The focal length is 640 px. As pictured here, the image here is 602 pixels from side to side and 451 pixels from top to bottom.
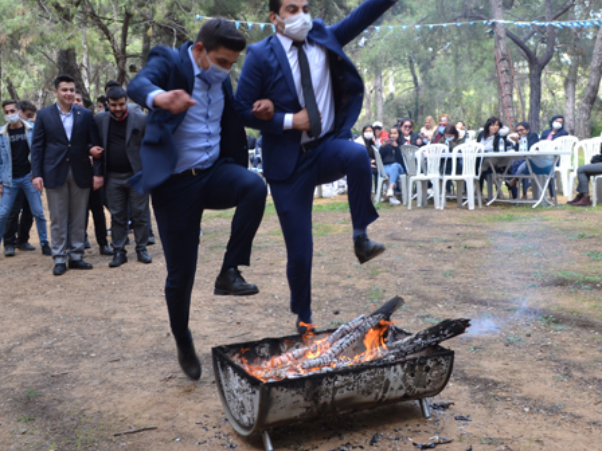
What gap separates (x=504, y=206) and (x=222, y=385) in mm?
9969

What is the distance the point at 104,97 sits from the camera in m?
8.44

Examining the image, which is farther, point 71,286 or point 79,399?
point 71,286

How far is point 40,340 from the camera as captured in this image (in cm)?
506

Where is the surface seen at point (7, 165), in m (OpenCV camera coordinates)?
(-3.72, -0.76, 8.00)

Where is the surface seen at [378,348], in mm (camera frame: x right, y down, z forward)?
(425, 679, 3545)

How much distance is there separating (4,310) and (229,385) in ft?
12.3

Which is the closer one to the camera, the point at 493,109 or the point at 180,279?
the point at 180,279

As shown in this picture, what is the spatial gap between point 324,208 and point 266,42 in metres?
9.17

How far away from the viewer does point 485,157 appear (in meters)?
12.3

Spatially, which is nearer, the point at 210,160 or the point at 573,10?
the point at 210,160

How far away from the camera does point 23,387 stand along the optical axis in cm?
403

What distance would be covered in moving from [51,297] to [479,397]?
15.0 feet

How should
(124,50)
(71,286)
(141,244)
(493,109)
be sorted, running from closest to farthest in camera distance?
(71,286), (141,244), (124,50), (493,109)

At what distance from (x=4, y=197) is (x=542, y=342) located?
6.74 m

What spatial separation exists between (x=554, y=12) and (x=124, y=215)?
2339 cm

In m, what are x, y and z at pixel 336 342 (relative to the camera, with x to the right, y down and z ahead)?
(0.19, 0.63, 3.44)

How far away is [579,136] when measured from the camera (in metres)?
20.7

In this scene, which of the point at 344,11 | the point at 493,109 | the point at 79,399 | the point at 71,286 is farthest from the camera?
the point at 493,109

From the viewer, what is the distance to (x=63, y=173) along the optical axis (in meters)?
7.31

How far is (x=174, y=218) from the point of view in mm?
3483

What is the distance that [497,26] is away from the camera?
69.9 feet

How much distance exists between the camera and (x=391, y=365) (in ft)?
10.1
